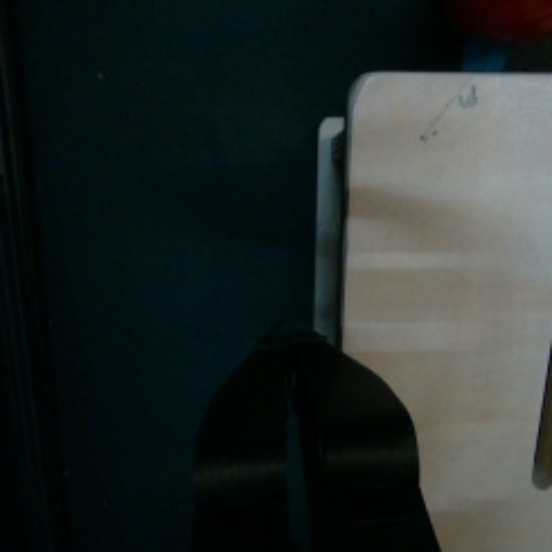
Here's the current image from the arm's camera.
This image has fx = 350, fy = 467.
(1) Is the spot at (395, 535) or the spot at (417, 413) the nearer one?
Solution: the spot at (395, 535)
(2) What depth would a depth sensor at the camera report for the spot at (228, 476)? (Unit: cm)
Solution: 7.0 cm
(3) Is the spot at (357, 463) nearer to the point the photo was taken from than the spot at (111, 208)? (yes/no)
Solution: yes
